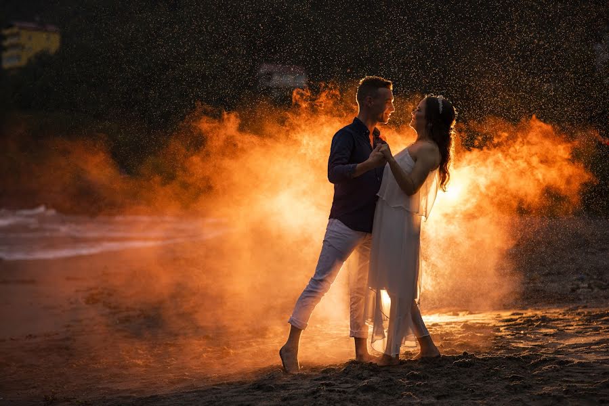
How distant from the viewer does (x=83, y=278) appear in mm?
12758

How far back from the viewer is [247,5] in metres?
15.1

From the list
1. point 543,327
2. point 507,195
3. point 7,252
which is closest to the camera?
point 543,327

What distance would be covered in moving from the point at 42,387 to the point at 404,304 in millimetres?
3162

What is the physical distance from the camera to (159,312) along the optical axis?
8773 millimetres

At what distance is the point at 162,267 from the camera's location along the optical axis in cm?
1285

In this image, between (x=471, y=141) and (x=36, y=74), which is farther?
(x=36, y=74)

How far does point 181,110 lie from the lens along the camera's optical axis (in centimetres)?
1308

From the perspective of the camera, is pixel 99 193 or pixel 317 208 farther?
pixel 99 193

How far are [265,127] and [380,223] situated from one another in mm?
5868

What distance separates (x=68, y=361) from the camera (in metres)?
6.33

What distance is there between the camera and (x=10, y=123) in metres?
24.3

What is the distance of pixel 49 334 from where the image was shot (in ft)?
25.9

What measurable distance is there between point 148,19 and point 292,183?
21.5ft

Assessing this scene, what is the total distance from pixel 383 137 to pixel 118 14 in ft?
33.5

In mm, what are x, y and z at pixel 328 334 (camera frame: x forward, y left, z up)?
(6375, -246, -1328)

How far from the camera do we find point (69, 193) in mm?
32469

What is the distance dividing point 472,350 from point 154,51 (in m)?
11.1

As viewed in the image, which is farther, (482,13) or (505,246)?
(482,13)

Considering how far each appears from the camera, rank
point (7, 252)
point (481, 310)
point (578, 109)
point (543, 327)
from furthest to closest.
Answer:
point (7, 252)
point (578, 109)
point (481, 310)
point (543, 327)

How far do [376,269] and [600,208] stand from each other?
8.35 m

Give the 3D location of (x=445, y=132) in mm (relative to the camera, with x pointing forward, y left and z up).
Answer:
(4762, -1061, 528)

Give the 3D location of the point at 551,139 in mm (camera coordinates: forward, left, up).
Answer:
(9219, -3593, 923)
